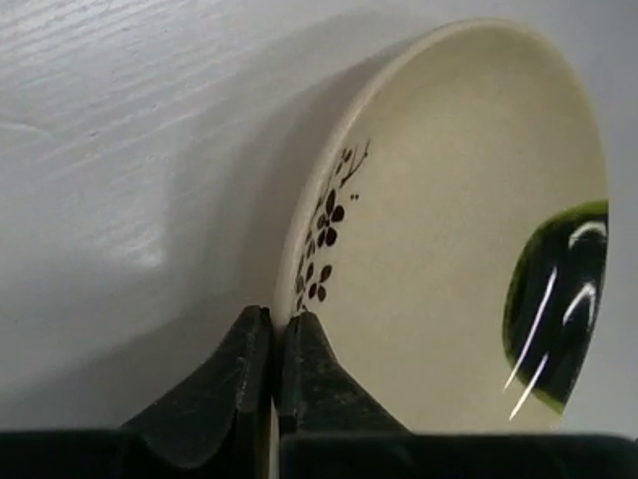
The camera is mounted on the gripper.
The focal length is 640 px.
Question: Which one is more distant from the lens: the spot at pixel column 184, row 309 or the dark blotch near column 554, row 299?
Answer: the dark blotch near column 554, row 299

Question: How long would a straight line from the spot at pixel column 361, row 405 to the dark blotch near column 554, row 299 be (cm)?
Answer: roughly 14.5 centimetres

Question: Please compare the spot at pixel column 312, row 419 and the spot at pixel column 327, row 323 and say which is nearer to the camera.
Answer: the spot at pixel column 312, row 419

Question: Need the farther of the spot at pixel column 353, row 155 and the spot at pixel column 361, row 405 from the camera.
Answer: the spot at pixel column 353, row 155

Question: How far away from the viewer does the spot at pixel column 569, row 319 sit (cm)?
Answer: roughly 21.7 centimetres

